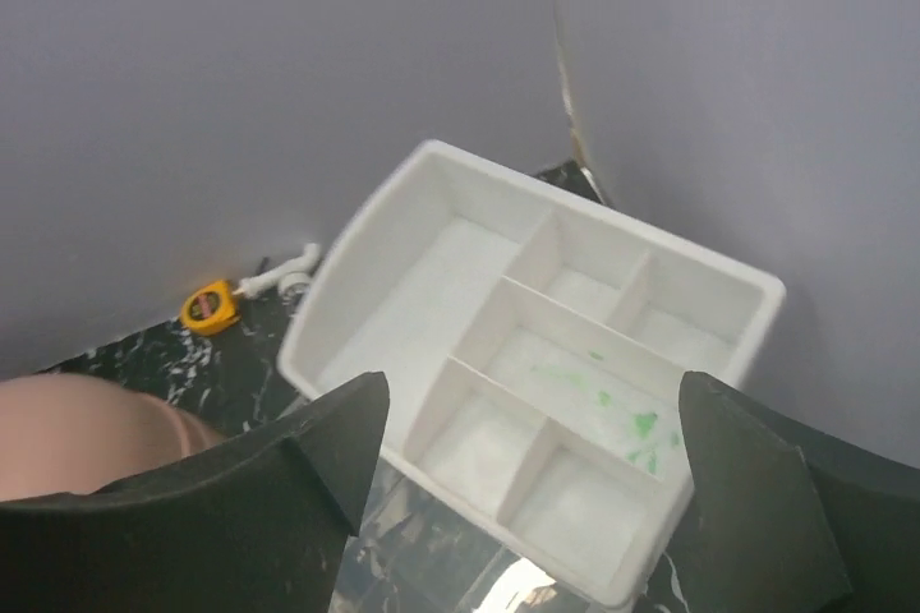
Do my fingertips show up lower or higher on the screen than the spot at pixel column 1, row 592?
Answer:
Higher.
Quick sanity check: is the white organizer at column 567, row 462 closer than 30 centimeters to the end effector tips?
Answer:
Yes.
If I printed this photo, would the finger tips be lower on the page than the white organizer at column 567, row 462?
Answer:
No.
